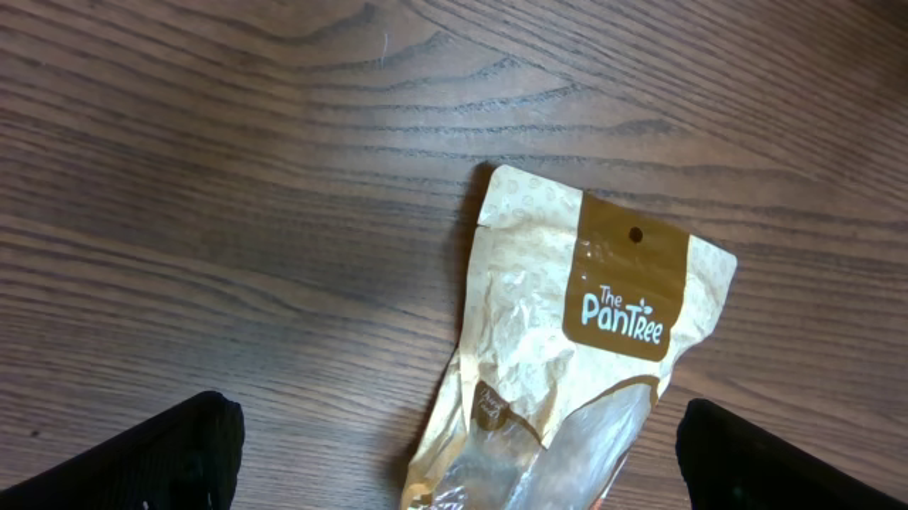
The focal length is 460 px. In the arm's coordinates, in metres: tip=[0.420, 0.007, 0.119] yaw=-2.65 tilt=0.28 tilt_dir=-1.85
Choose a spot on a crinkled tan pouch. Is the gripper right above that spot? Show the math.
Crinkled tan pouch: at (598, 285)
Where the gripper would land: (400, 261)
Offset right in the picture ≈ 0.084 m
Offset up in the picture ≈ -0.006 m
Picture right, in the arm's axes = (cos(yaw), sin(yaw)) = (cos(-2.65), sin(-2.65)) = (-0.882, -0.472)
Picture up, in the arm's axes = (-sin(yaw), cos(yaw)) = (0.472, -0.882)
Move = offset right × picture right + offset up × picture up = 0.084 × (-0.882, -0.472) + (-0.006) × (0.472, -0.882) = (-0.077, -0.034) m
New position = tip + move = (0.420, 0.007) + (-0.077, -0.034) = (0.343, -0.027) m
Distance to move = √((-0.077)² + (-0.034)²) = 0.084 m
Lined up (within 0.02 m)? 0.084 ≥ 0.02, so no
